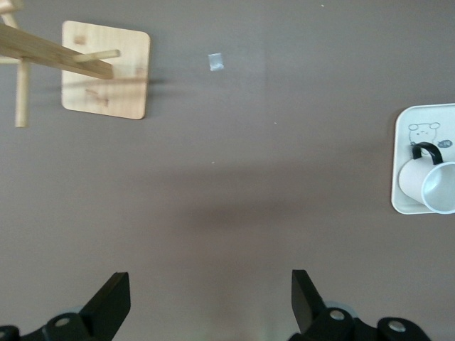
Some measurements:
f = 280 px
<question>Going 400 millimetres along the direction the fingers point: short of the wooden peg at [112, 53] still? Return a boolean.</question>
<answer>False</answer>
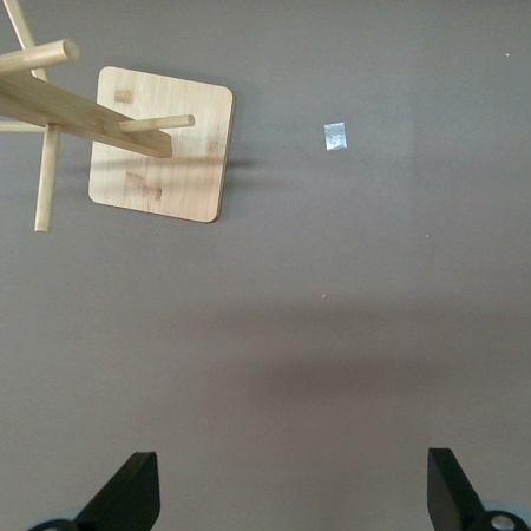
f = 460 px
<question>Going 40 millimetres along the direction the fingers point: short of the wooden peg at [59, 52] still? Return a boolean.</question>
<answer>True</answer>
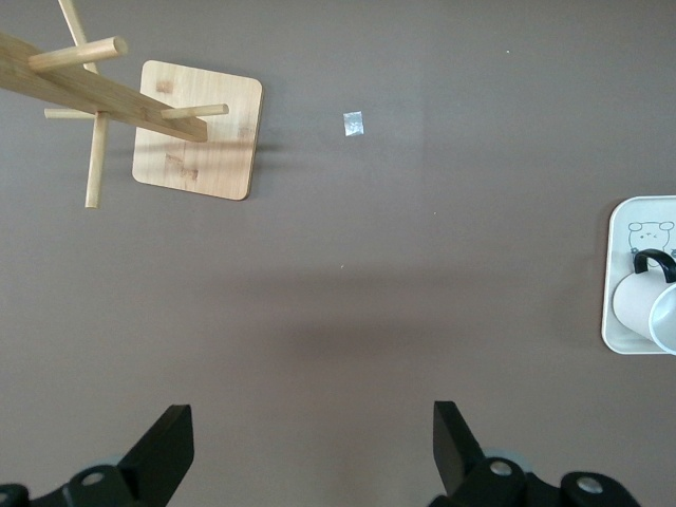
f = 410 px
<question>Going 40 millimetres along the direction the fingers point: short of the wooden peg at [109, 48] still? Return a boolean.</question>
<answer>True</answer>
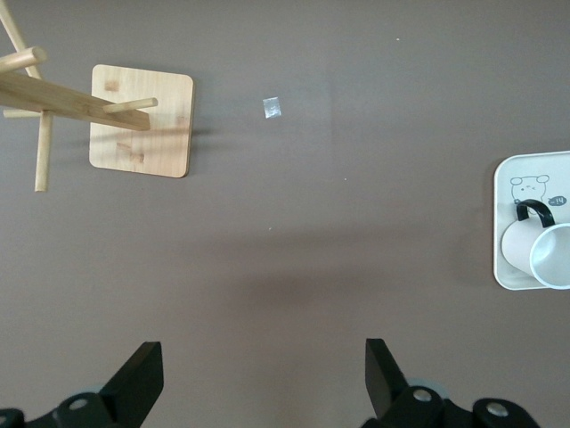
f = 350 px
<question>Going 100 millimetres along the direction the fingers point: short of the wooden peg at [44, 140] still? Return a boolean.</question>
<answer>True</answer>
